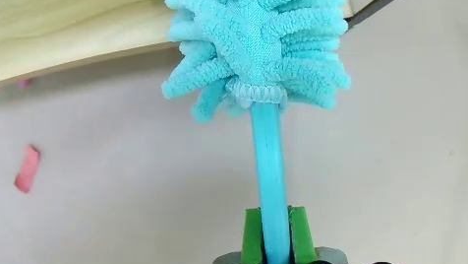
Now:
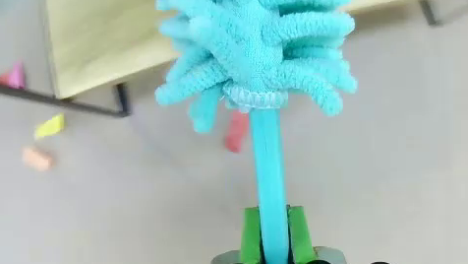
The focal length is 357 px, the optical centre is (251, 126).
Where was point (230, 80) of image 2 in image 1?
moved
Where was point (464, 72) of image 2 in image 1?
[323, 135]
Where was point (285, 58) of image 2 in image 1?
moved
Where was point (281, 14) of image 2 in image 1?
moved
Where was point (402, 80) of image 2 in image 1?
[227, 137]
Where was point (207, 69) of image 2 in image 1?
moved
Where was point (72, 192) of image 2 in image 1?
out of view
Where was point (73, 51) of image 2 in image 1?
out of view
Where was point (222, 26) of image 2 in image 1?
moved
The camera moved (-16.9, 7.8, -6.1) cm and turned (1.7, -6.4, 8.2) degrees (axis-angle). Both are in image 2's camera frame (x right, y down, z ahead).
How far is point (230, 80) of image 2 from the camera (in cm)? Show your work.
In image 1: it moved, so can't triangulate
Depth ≈ 10.8 cm
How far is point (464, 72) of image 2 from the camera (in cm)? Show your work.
In image 1: (323, 135)
Lens distortion: too large to triangulate
Depth ≈ 41.5 cm
